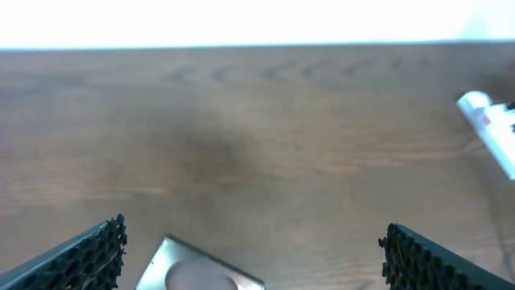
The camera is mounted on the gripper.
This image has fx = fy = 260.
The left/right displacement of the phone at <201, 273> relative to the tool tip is 0.081 m left.
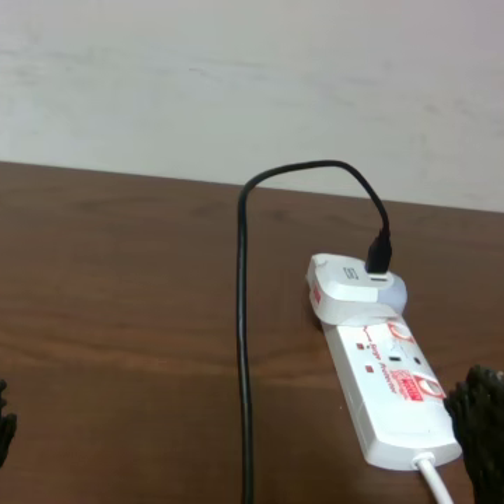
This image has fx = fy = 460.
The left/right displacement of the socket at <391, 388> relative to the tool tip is 0.113 m right.
